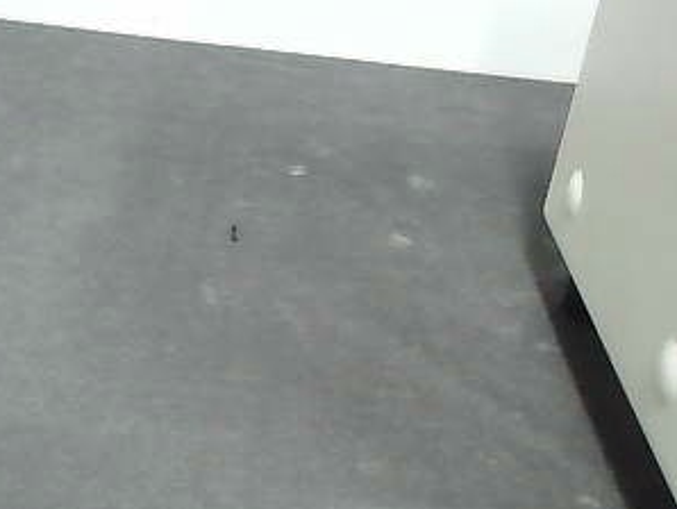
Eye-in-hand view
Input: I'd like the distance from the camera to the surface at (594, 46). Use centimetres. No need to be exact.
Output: The camera is 41 centimetres from the surface at (594, 46).
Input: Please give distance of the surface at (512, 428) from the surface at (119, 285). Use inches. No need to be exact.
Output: Straight line: 7 inches.
